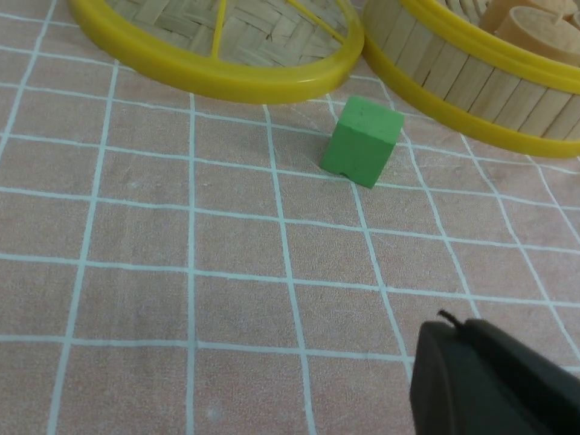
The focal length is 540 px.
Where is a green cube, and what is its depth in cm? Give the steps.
Position in the image: (366, 135)
Edge pixels: (347, 177), (379, 104)
Span in pixels = √((379 - 347)² + (177 - 104)²) = 80 px
Actual span ≈ 4.6 cm
Distance = focal length × actual span / span in pixels = 540 × 4.6 / 80 = 31.1 cm
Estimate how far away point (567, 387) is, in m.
0.09
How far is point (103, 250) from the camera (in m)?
0.25
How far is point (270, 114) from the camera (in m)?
0.35
